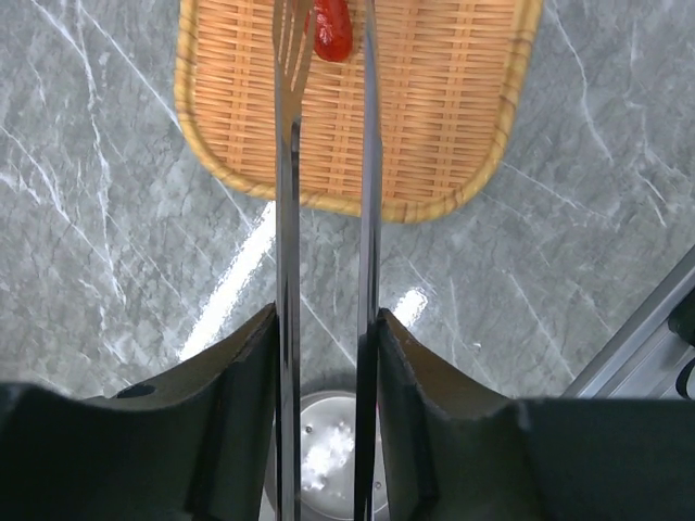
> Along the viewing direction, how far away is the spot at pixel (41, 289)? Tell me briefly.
It's roughly 311 mm from the lens.
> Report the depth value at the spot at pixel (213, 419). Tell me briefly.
72 mm.
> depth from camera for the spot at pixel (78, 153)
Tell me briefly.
I'd estimate 286 mm.
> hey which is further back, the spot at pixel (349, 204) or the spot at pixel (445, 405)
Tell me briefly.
The spot at pixel (349, 204) is farther.
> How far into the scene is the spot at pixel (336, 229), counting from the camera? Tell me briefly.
About 287 mm.
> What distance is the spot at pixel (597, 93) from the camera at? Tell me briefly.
Around 259 mm.
